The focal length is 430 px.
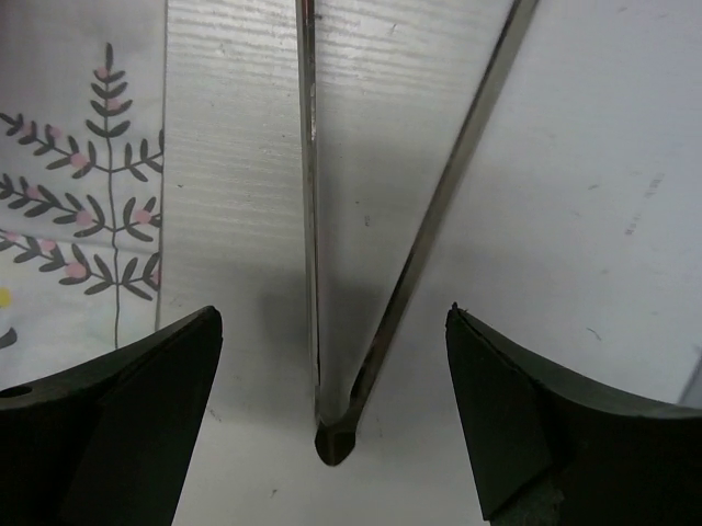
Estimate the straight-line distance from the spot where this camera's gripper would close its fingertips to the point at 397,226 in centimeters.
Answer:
4.7

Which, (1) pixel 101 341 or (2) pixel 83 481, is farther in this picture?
(1) pixel 101 341

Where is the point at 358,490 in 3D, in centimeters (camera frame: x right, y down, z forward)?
(0.4, 11.4, 22.0)

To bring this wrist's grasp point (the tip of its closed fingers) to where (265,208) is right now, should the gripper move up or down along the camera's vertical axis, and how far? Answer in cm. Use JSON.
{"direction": "up", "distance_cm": 4.0}

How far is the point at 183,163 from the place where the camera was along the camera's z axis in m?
0.16

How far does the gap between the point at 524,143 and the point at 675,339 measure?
4.66 inches

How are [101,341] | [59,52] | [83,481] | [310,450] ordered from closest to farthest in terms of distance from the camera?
[83,481] < [59,52] < [101,341] < [310,450]

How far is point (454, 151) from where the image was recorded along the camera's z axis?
0.16 m

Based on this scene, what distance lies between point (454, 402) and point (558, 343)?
0.179 ft

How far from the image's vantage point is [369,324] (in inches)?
7.34

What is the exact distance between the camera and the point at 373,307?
183 mm

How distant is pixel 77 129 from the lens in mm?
156

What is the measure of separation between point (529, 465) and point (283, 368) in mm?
128

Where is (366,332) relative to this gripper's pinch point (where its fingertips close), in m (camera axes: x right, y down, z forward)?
(0.013, 0.011, 0.038)

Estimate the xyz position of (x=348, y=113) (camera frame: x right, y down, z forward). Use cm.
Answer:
(-0.1, -5.7, 15.6)

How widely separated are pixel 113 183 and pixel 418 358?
0.14 m

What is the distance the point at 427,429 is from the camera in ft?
0.68

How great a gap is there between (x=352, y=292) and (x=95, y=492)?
0.12 metres

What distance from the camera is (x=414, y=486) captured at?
0.22m

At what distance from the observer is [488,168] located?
0.16m

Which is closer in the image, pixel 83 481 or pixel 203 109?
pixel 83 481

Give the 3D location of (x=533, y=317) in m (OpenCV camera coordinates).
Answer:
(0.080, 0.021, 0.187)

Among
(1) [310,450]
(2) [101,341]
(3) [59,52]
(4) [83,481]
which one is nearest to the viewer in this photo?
(4) [83,481]

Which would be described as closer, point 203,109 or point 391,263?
point 203,109

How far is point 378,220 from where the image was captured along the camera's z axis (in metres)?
0.17

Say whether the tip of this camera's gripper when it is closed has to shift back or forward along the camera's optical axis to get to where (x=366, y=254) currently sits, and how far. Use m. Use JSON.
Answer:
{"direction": "forward", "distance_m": 0.026}

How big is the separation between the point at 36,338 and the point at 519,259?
21.0 cm
